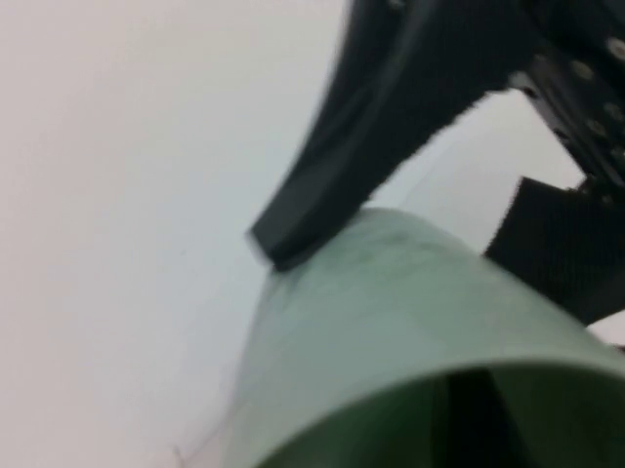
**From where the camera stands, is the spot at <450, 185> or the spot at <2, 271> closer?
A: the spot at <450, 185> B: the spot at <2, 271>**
B: the spot at <2, 271>

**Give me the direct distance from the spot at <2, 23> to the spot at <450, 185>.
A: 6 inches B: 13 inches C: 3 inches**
B: 13 inches

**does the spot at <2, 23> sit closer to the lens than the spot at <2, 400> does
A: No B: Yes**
B: Yes

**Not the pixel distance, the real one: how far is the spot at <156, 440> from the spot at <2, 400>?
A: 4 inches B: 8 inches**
A: 4 inches

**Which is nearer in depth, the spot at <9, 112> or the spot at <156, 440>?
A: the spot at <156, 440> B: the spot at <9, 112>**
B: the spot at <9, 112>

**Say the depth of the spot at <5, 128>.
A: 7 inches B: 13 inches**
B: 13 inches

